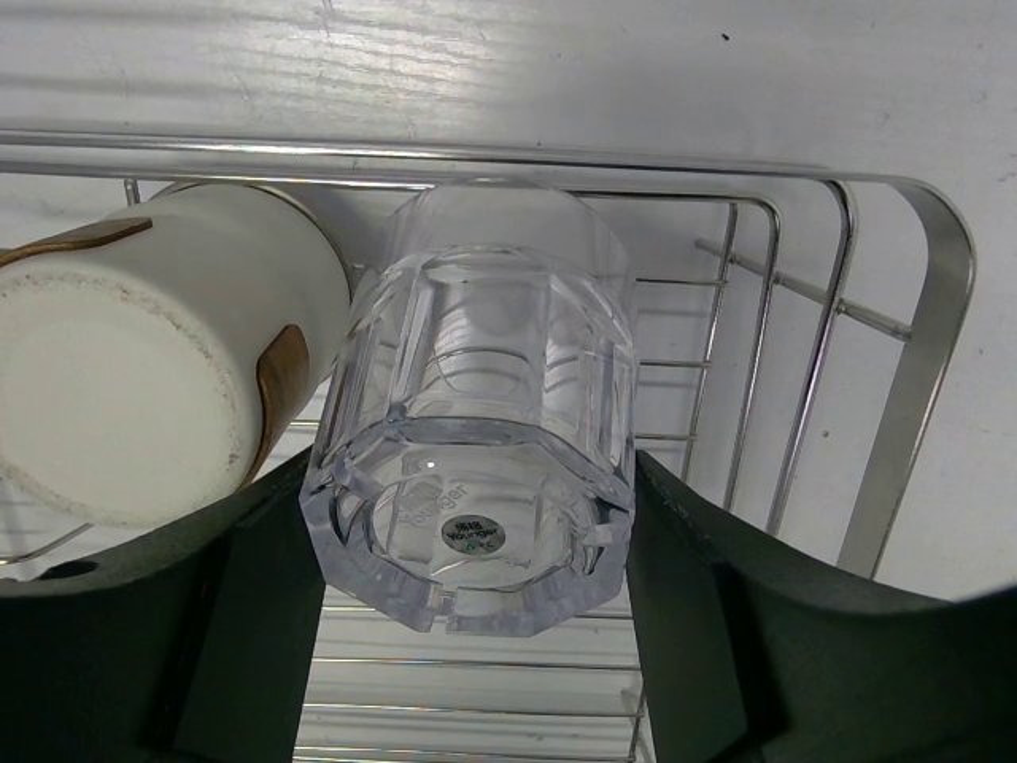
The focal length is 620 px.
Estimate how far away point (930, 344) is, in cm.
12.7
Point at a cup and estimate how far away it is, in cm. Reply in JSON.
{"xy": [467, 493], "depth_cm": 11.2}
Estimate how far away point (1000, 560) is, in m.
0.28
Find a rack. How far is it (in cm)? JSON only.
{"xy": [510, 700], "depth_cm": 32.5}
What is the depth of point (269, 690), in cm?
9.9
